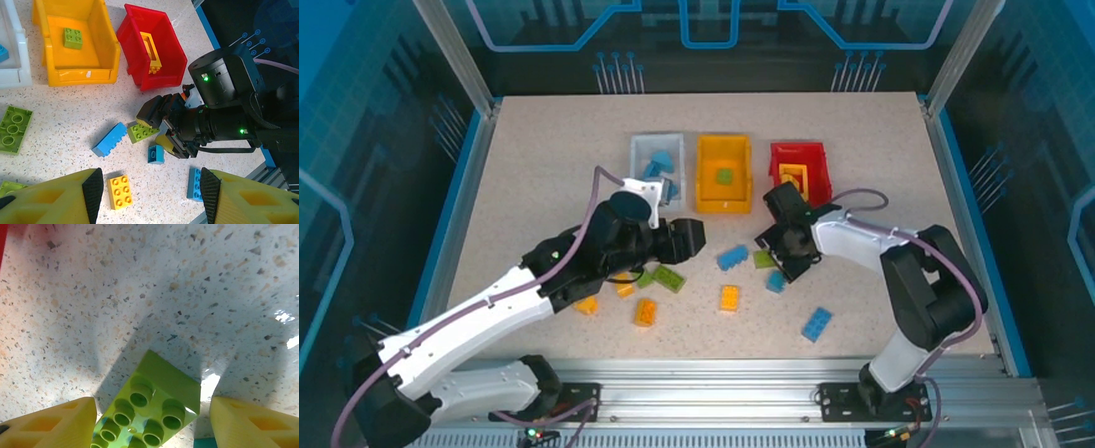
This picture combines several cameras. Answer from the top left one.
Which has more distance from the camera: the long blue brick at column 109, row 139 or the red bin at column 135, row 56? Format: JSON
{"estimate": "red bin"}
Give me the width of the yellow brick at column 120, row 191, please. Measure in m. Format: JSON
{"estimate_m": 0.034}
Need the closer of the yellow brick at column 120, row 191 and the yellow-orange bin at column 105, row 51 to the camera. Format: JSON
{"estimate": "yellow brick"}
